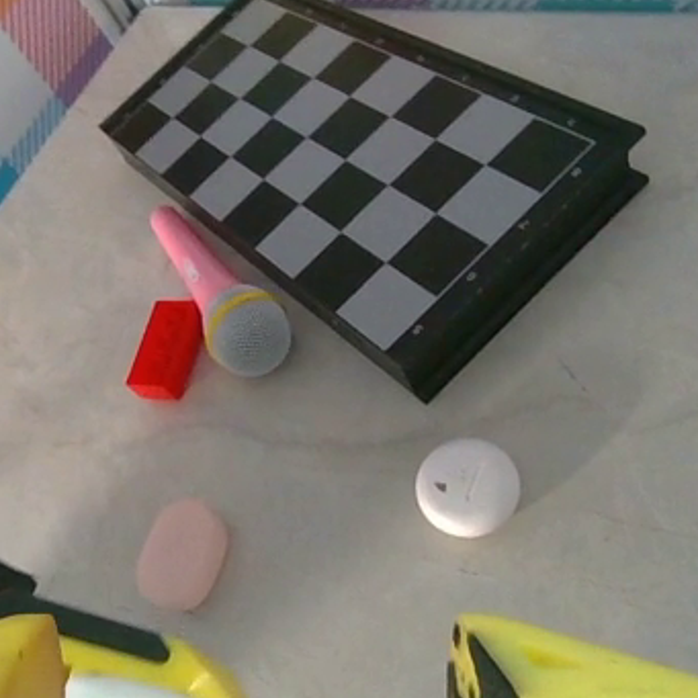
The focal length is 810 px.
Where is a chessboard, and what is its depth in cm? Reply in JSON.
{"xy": [406, 185], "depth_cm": 46.9}
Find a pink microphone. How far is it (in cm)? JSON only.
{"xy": [246, 328], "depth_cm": 46.9}
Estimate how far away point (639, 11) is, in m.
0.535
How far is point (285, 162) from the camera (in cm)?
52.4
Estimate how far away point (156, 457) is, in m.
0.502
